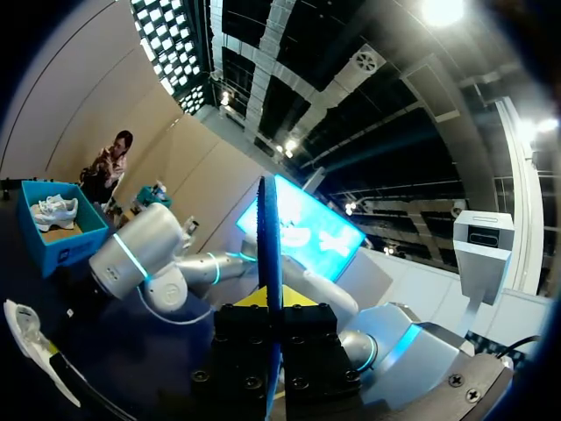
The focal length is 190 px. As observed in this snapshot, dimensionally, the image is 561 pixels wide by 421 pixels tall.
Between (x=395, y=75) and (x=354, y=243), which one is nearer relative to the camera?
(x=354, y=243)

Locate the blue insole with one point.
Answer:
[269, 238]

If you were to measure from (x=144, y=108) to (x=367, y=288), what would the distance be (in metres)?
3.798

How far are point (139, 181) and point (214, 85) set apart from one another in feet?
22.699

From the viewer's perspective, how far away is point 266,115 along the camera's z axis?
21.625ft

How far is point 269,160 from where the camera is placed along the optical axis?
27.744ft

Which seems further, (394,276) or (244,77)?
(244,77)

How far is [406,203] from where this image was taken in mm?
5292

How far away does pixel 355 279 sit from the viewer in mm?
2231

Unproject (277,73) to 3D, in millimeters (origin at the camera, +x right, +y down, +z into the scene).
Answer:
(-39, -4010, 4147)

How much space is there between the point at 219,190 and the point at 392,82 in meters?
4.138

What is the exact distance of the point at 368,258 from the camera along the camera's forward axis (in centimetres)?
226.2

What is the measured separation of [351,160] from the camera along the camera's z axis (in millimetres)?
5630

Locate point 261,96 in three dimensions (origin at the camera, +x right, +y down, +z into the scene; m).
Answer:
(-0.603, -4.139, 5.567)

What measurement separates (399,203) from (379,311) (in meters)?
6.540

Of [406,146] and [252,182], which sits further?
[406,146]

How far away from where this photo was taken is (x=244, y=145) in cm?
819.1

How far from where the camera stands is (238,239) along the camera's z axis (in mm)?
2027
